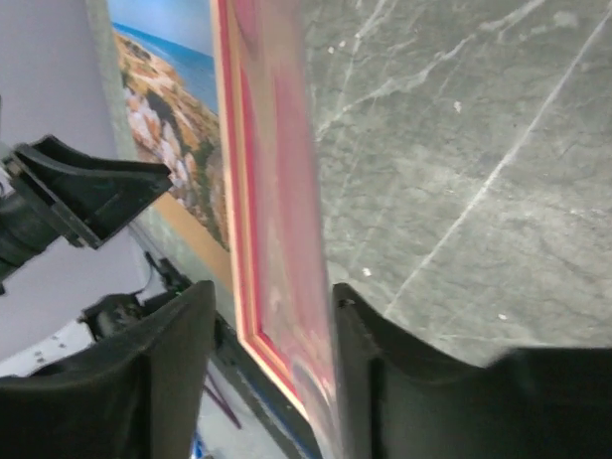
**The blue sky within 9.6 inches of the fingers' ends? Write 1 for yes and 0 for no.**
0

